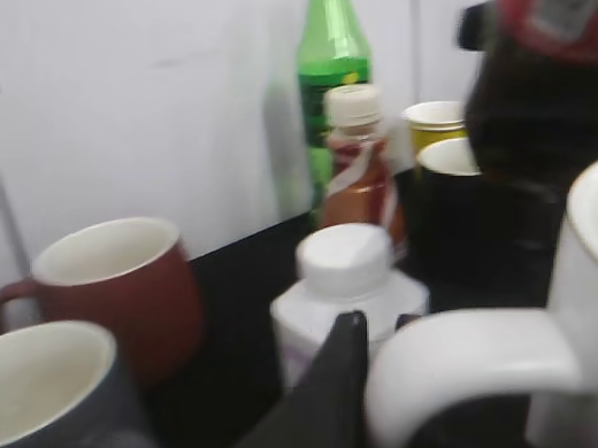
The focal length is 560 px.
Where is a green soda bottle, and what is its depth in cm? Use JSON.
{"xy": [335, 48], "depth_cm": 43.0}
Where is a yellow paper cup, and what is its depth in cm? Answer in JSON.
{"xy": [437, 121], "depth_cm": 54.9}
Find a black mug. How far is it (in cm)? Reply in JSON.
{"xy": [74, 433], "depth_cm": 21.0}
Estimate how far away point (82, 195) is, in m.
0.405
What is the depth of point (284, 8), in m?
0.483
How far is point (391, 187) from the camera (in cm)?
35.0
